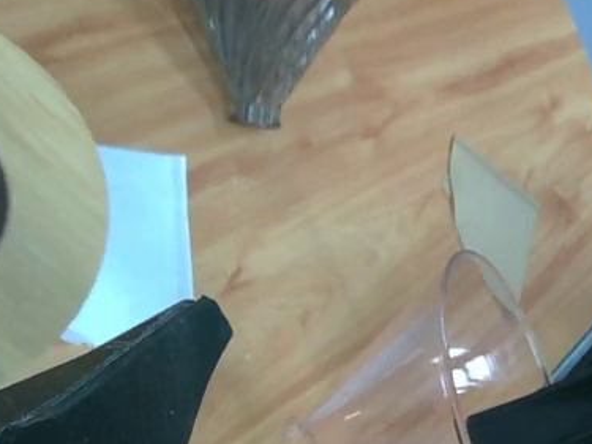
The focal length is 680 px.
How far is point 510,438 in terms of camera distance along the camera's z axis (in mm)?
267

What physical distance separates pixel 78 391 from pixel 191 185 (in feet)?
1.05

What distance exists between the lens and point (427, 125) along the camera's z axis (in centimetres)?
54.0

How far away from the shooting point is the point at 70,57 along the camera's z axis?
1.288ft

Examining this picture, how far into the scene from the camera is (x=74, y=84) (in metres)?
0.39

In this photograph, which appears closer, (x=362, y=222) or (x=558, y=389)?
(x=558, y=389)

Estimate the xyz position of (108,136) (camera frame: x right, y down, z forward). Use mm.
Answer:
(-100, -46, 393)

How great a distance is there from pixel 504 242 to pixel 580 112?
8.27 inches

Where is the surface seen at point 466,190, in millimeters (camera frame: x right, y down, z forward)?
(140, -26, 549)

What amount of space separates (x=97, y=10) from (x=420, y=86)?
9.91 inches

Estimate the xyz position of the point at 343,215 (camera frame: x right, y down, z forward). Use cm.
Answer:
(3.4, -0.4, 47.3)

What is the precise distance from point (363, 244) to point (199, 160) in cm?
12.9

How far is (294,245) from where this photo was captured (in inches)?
17.51

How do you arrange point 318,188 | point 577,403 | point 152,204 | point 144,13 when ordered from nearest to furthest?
point 577,403 → point 152,204 → point 144,13 → point 318,188

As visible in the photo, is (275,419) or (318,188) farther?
(318,188)

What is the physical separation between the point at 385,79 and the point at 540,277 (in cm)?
22.3

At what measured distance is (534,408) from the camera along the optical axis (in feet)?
0.89

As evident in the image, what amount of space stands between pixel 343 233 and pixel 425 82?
16.2 cm

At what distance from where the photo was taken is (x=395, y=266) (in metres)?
0.49

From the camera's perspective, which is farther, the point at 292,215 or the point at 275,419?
the point at 292,215

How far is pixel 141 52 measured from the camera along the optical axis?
16.38 inches

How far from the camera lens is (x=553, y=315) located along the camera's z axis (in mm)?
579

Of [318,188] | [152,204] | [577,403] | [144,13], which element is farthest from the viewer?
[318,188]
